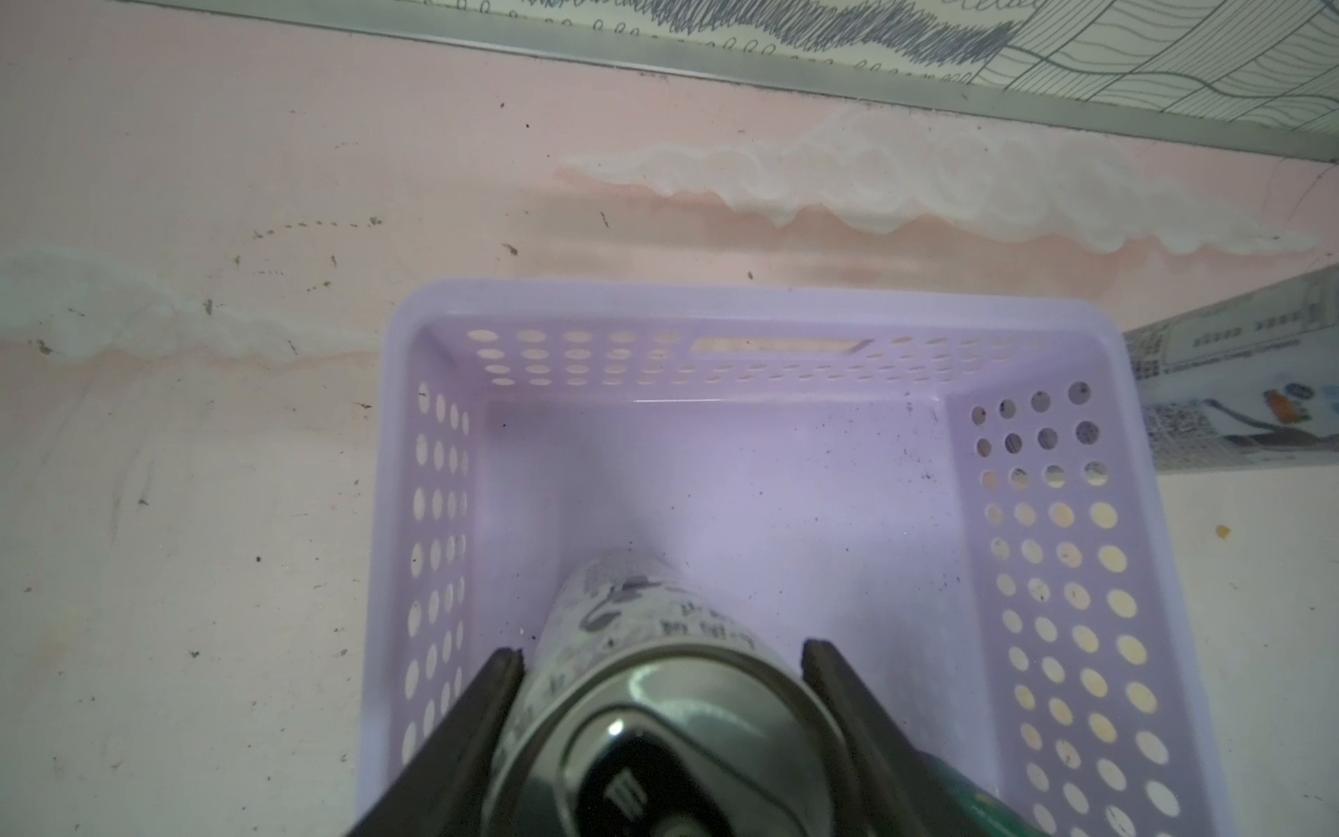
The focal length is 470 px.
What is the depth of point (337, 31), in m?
0.23
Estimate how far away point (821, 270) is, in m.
0.26
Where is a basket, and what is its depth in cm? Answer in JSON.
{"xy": [876, 460], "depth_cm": 23.9}
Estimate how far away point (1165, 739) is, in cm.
15.9
